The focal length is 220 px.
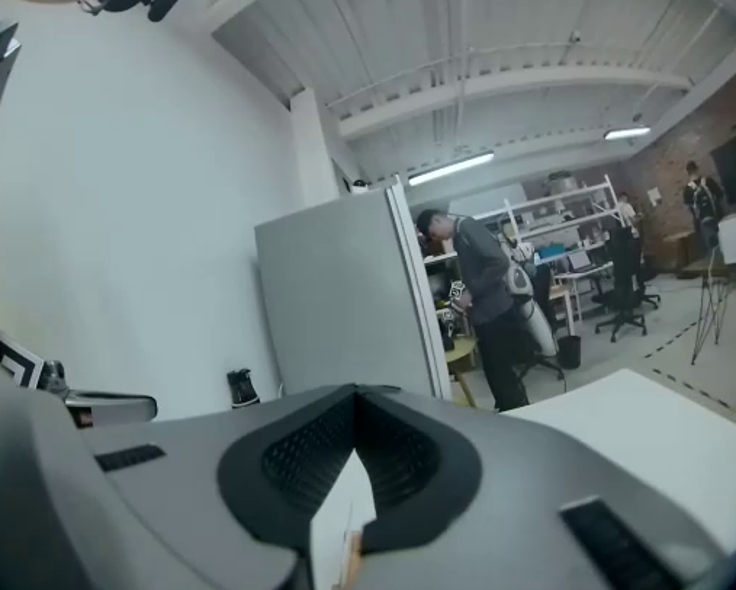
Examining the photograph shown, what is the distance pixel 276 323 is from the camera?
72.3 centimetres

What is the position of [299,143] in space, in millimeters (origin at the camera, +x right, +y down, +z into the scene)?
(-510, -1142, 1384)

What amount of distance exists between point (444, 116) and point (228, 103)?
243.6cm

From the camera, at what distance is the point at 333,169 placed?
137.9 cm

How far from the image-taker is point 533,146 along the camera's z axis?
268.9 cm

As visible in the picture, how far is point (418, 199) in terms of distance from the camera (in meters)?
3.652

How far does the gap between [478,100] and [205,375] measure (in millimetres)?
3298

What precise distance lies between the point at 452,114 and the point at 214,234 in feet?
9.360

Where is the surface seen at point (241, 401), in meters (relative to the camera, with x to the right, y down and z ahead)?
(-0.392, 0.344, 0.601)

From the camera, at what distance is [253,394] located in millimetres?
626

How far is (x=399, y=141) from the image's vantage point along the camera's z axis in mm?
2486

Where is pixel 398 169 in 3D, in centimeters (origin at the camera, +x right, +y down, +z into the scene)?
(51.4, -203.1, 321.5)

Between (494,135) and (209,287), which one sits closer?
(209,287)

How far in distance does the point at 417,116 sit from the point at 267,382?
2.887m

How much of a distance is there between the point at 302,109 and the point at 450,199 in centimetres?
311.9

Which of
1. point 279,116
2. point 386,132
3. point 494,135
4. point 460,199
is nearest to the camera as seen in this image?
point 279,116

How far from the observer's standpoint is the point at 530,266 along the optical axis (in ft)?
5.275

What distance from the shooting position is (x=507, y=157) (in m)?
2.877

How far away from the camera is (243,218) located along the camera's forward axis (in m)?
0.820

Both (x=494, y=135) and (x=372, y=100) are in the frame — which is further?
(x=494, y=135)

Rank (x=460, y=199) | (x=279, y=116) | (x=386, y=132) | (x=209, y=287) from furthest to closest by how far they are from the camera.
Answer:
(x=460, y=199), (x=386, y=132), (x=279, y=116), (x=209, y=287)

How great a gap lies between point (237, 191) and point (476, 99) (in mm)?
2743

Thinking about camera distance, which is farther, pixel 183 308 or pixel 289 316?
pixel 289 316
